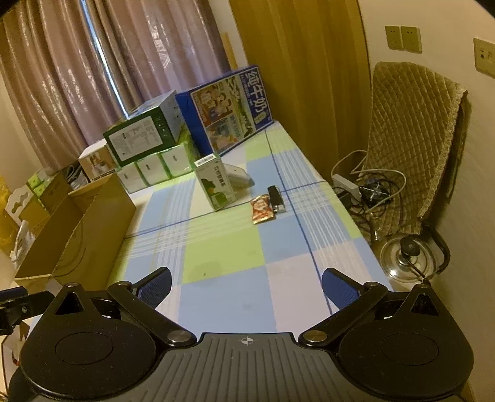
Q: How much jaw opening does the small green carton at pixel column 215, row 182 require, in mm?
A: 56 mm
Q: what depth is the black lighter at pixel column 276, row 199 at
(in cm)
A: 46.8 cm
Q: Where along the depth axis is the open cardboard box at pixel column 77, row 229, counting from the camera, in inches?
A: 14.7 in
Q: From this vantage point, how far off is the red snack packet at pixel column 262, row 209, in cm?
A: 45.2 cm
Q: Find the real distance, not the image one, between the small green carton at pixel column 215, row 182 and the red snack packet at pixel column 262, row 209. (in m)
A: 0.110 m
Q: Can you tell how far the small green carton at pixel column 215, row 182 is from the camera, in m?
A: 0.469 m
